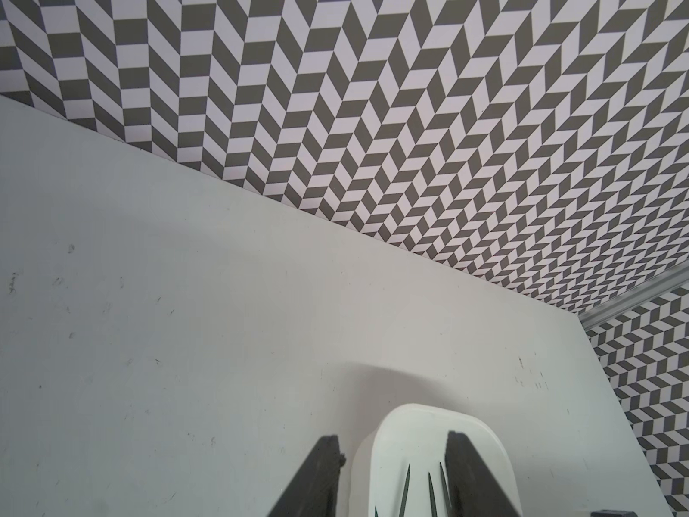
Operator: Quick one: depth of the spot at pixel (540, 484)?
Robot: 34.9 centimetres
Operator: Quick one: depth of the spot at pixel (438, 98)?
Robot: 32.6 centimetres
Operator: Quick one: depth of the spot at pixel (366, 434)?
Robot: 29.7 centimetres
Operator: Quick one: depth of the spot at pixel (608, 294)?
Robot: 61.7 centimetres
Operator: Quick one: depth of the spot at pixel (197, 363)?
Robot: 27.7 centimetres
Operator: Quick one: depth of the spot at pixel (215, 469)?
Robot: 23.6 centimetres
